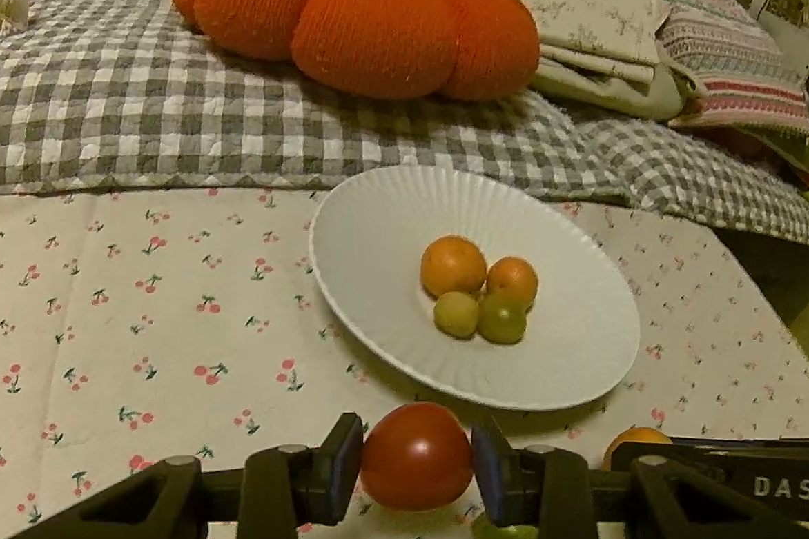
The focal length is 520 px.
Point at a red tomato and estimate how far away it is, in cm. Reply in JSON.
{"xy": [418, 450], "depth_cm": 14.5}
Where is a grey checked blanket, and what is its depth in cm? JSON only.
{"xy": [108, 94], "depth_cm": 31.0}
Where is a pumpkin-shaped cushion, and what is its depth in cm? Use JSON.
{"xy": [373, 26], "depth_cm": 33.7}
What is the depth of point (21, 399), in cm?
19.9
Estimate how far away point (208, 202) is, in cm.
33.8
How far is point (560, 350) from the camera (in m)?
0.303
